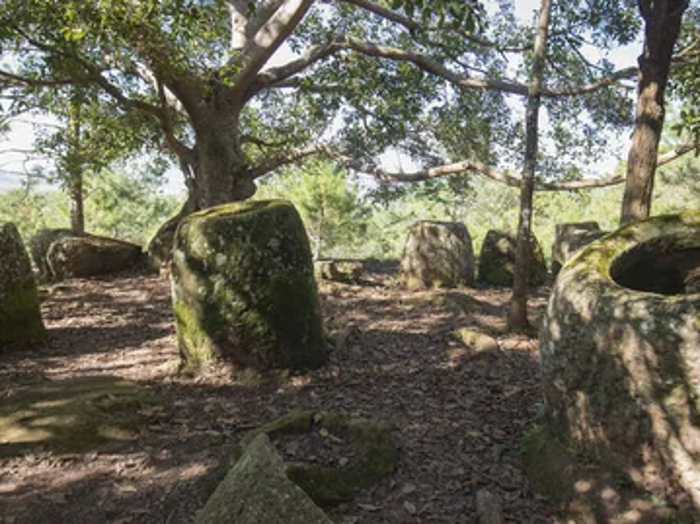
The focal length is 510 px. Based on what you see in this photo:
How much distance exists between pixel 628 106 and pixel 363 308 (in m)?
7.96

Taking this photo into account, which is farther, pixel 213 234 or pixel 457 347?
pixel 457 347

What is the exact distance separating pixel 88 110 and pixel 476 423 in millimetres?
10789

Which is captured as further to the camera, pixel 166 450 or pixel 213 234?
pixel 213 234

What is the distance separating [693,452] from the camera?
3.29 m

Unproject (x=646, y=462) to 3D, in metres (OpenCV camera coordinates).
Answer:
(2.07, 1.40, 3.48)

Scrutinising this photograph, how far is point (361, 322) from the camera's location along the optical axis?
8.03m

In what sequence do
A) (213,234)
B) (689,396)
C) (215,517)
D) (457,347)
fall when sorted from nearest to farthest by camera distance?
(215,517) → (689,396) → (213,234) → (457,347)

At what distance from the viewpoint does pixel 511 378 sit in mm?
5723

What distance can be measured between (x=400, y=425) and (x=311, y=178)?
1882 cm

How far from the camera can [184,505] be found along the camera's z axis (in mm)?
3563

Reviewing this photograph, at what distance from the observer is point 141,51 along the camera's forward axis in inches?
290

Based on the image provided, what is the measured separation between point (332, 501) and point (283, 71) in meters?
10.1

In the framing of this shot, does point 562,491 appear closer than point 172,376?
Yes

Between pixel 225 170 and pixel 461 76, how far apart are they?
566 centimetres

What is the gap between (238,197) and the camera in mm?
11879

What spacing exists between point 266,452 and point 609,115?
39.9ft

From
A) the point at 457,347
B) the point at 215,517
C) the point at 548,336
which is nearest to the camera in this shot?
the point at 215,517

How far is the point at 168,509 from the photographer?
139 inches

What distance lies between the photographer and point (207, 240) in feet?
18.1

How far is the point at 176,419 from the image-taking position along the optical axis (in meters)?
4.77

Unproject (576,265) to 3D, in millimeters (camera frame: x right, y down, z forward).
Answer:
(1906, 38, 4255)

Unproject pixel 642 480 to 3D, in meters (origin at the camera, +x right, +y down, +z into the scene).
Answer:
(2.06, 1.54, 3.49)
